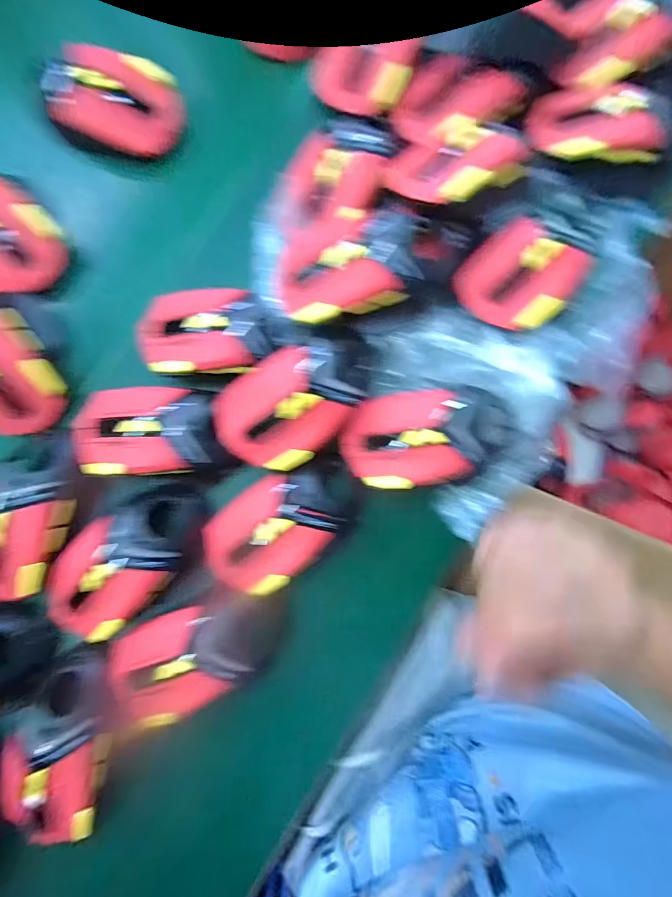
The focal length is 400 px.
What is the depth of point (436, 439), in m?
0.263
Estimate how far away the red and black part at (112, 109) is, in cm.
30.9
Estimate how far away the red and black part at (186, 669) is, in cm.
27.6
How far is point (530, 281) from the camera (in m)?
0.269
